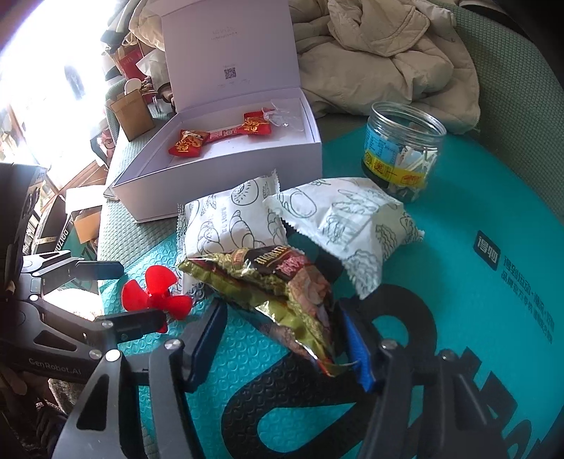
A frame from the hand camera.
Input: Less than 40 cm between the lens and the white box seen at (229, 167)?
Output: Yes.
Input: how far away is the gold snack packet seen at (279, 293) from the white box seen at (229, 167)
Measure in centimetres.
Output: Approx. 12.4 cm.
Input: Next: depth of the spot at (104, 240) minus depth of the gold snack packet seen at (279, 293). Measure in centimetres.
Output: Approx. 12.9 cm.
